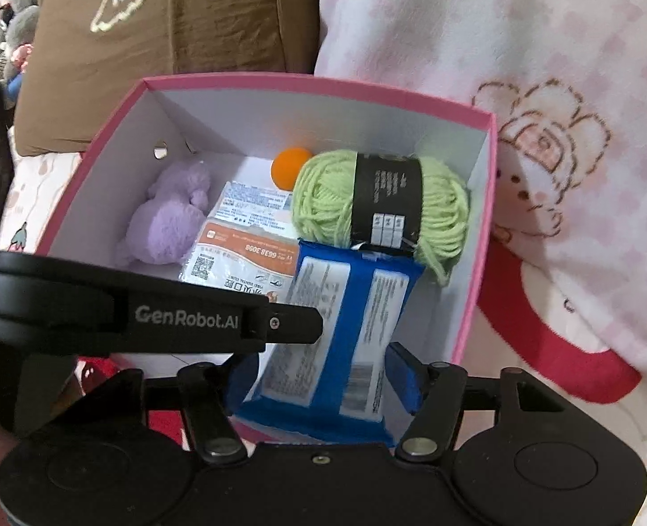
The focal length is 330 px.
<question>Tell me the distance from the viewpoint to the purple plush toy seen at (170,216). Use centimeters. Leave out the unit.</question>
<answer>25.1</answer>
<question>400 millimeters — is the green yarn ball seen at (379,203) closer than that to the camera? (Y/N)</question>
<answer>Y.</answer>
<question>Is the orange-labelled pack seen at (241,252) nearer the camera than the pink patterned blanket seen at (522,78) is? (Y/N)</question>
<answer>N.</answer>
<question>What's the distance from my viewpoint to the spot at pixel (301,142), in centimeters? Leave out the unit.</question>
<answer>25.6</answer>
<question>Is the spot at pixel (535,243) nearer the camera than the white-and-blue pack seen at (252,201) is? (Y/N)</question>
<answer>Y.</answer>
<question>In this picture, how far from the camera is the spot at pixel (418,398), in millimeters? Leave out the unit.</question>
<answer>91</answer>
